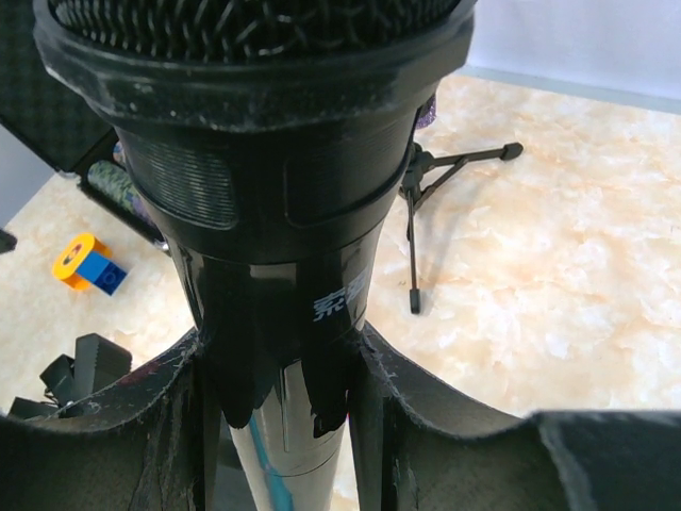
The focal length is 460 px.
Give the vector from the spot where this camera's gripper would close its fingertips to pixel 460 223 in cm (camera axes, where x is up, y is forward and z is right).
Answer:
(5.2, 29.7, 12.9)

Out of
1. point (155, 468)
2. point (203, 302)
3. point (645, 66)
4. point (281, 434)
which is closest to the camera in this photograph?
point (155, 468)

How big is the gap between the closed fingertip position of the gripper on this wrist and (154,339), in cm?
36.3

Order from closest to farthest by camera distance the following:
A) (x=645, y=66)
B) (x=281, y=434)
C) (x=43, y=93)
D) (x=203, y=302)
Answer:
1. (x=203, y=302)
2. (x=281, y=434)
3. (x=645, y=66)
4. (x=43, y=93)

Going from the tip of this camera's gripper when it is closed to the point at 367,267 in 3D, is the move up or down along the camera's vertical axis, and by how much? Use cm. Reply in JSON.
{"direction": "up", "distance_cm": 1.9}

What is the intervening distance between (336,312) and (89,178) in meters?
0.575

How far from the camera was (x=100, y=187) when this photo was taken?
54.3 cm

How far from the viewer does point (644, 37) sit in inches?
17.65

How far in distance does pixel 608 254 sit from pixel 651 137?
13.3 cm

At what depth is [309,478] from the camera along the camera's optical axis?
0.435 feet

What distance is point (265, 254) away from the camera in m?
0.070

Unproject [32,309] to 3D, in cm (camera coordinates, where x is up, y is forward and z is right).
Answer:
(-6.5, 52.2, -37.3)

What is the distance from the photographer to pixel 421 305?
41.2cm

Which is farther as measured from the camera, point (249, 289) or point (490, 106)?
point (490, 106)

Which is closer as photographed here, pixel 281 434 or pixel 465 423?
pixel 465 423

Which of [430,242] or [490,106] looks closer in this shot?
[430,242]

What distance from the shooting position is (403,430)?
64 mm

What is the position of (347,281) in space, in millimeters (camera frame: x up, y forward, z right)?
(-5, 83, 1)

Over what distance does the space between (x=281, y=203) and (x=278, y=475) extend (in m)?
0.095

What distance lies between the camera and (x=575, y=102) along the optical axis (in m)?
0.485

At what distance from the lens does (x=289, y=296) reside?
79 mm

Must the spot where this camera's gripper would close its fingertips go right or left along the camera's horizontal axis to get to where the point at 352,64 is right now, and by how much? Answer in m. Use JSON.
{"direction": "right", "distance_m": 0.019}

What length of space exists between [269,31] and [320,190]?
2.2 centimetres

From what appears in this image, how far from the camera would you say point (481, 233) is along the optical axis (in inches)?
17.11

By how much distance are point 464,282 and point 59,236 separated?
51.0 cm

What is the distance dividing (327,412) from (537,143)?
43.5 cm

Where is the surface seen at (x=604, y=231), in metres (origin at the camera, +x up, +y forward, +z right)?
(0.020, 0.407, 0.222)
